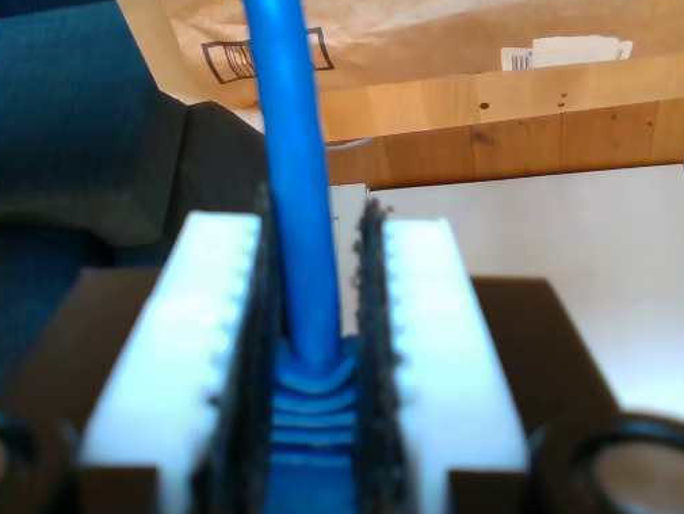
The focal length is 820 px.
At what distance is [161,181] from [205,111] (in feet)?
0.64

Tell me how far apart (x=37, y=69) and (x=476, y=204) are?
138.3 cm

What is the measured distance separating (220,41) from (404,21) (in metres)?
0.11

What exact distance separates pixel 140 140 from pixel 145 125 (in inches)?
1.13

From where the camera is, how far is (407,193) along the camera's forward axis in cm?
228.3

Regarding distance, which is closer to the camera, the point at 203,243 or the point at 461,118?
the point at 203,243

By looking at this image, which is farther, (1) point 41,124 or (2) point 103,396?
(1) point 41,124

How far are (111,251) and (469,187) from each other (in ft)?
4.57

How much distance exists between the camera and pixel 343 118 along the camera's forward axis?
65.9 centimetres

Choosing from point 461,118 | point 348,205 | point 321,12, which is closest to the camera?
point 321,12

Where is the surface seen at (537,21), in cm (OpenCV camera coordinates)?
(11.1, -13.4, 47.0)

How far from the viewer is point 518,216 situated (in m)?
2.20

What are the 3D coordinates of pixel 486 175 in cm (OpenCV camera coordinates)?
(39.6, -22.2, 225.1)

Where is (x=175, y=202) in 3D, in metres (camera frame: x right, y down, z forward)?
(-0.219, -0.071, 1.084)

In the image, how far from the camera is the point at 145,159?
3.331 feet

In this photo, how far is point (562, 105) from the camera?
65.2cm

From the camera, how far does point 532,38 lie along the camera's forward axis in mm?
483

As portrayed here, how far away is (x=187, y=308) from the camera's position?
0.09 m

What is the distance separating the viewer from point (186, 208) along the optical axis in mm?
1116

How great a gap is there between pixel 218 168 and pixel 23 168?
316 millimetres

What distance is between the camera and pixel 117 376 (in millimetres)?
77

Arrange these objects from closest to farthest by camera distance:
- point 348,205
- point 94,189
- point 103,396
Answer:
1. point 103,396
2. point 94,189
3. point 348,205

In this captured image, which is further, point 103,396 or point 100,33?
point 100,33
